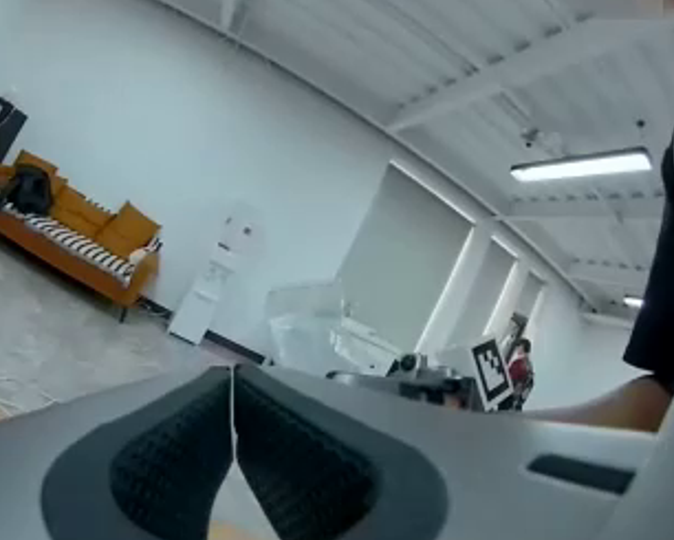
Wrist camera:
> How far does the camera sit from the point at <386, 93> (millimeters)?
around 3184 mm
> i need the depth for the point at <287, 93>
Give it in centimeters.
around 312.6 cm
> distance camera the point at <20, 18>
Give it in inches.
around 67.4 in
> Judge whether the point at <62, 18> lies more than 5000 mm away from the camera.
no
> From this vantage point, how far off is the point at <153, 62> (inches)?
around 97.6 in
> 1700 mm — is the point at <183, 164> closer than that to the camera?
no
